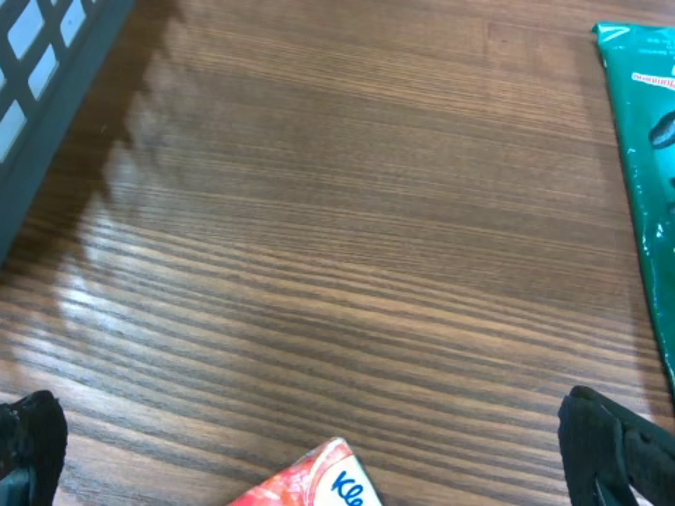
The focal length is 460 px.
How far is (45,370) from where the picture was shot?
0.636 ft

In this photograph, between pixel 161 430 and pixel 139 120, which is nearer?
pixel 161 430

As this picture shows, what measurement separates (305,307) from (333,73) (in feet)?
0.539

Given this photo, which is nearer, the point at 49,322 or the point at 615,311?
the point at 49,322

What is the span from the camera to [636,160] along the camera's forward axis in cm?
27.9

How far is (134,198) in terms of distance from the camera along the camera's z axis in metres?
0.238

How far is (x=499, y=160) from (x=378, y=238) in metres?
0.096

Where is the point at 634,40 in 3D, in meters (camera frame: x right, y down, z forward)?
(0.209, -0.150, 0.325)

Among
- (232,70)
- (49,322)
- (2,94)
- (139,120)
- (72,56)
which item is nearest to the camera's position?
(2,94)

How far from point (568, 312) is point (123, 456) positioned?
21.9 centimetres

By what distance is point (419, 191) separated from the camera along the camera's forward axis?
0.261 metres

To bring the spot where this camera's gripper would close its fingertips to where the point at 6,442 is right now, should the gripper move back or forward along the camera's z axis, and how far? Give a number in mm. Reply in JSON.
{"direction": "back", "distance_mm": 25}

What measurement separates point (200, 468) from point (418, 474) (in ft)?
0.297

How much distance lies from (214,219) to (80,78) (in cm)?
11.3

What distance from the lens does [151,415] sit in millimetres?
191

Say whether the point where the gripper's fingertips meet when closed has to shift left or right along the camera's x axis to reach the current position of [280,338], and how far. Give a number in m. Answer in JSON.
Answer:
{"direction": "left", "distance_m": 0.023}

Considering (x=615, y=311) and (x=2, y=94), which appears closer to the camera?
(x=2, y=94)

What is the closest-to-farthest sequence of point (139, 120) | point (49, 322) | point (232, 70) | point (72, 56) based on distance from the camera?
1. point (49, 322)
2. point (72, 56)
3. point (139, 120)
4. point (232, 70)

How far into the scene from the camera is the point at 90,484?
0.573 ft

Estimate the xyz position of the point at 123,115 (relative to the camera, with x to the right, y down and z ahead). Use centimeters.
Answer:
(-12.6, -8.1, 26.3)

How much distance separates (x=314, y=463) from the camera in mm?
164

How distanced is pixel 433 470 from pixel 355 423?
0.124 feet

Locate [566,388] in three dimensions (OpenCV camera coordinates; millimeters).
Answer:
(108, 64, 217)

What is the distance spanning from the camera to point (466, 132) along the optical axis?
287 millimetres

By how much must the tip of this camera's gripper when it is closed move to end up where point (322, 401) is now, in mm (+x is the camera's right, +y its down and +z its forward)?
(-3, 32, 106)

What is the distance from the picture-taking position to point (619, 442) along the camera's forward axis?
0.074 metres

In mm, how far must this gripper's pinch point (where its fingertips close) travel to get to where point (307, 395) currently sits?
111
